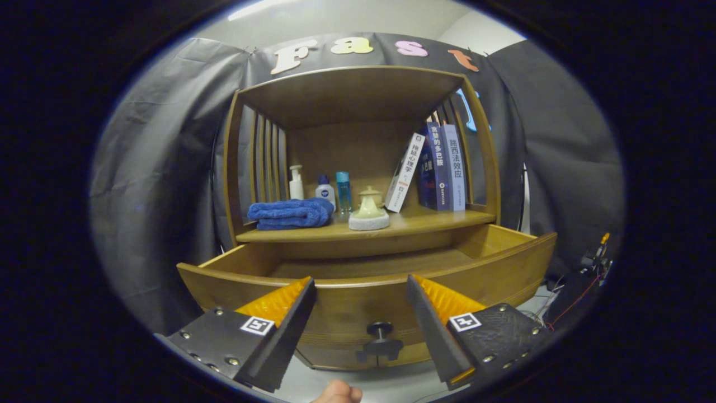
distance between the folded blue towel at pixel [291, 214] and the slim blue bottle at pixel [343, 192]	24.6 centimetres
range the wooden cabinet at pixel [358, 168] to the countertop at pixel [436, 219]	39.3 centimetres
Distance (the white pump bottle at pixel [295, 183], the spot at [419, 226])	42.8 centimetres
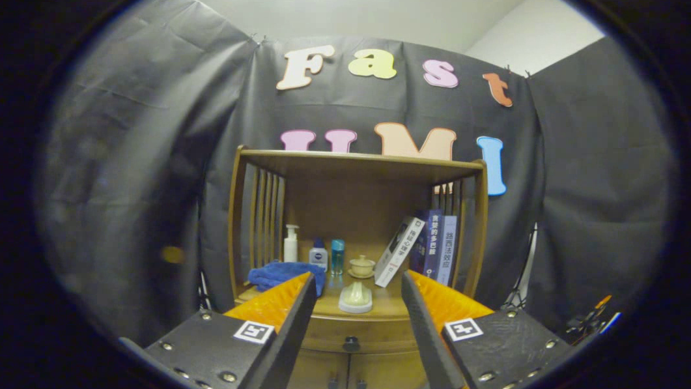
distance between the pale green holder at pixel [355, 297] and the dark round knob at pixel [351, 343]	13.2 centimetres
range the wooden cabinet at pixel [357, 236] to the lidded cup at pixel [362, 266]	15.4 centimetres
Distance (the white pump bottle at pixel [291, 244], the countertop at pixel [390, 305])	38.6 centimetres
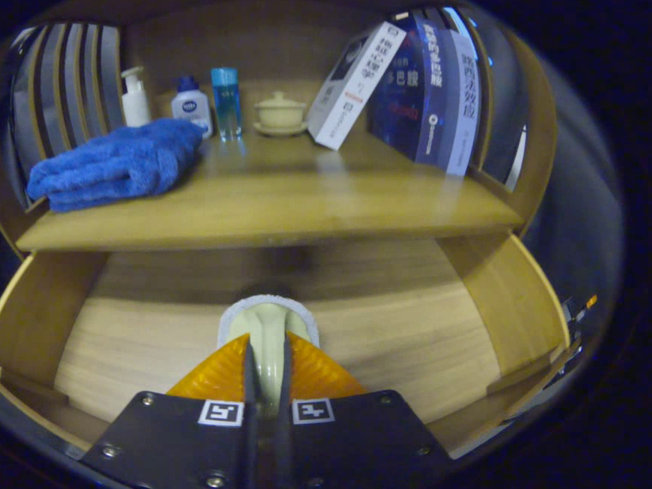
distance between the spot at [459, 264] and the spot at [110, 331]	42.9 centimetres
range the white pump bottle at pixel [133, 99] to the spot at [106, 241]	31.4 centimetres
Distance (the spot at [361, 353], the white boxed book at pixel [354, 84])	33.0 centimetres
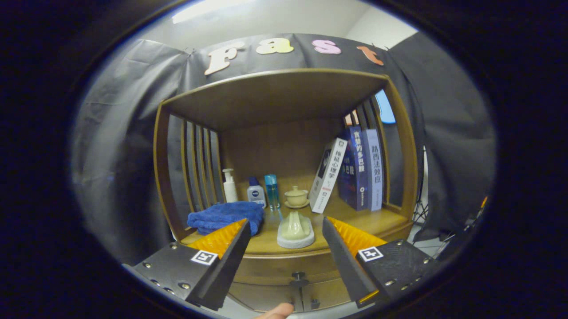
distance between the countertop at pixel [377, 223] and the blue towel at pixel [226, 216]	34.8 centimetres
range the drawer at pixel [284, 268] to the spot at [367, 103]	52.7 centimetres
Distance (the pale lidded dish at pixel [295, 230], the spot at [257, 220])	11.5 centimetres
